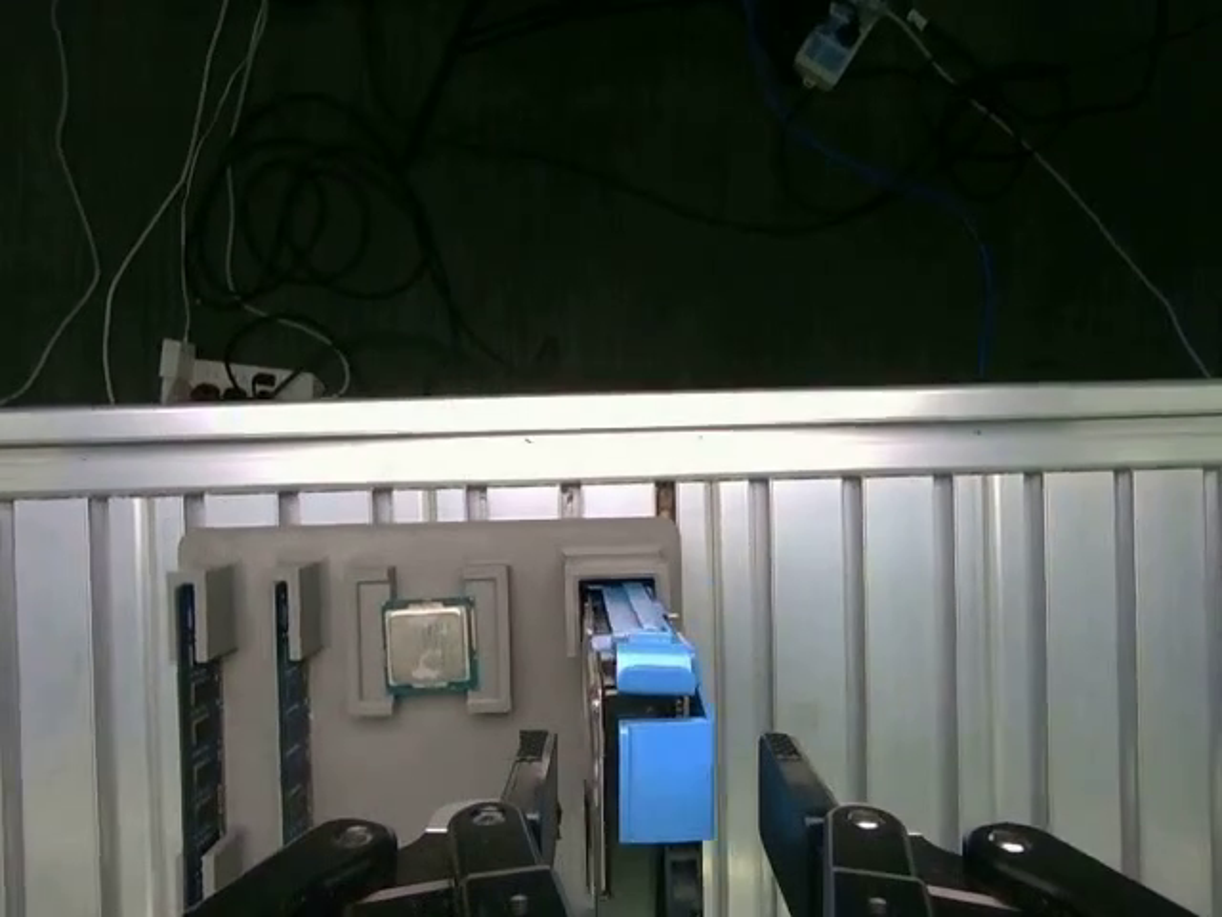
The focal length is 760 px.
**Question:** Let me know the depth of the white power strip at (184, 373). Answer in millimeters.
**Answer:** 1118 millimeters

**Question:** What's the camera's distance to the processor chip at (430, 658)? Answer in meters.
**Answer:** 0.297 meters

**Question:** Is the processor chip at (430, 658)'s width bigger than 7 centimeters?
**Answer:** no

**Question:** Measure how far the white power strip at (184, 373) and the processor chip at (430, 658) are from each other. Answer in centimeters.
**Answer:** 102.0 centimeters

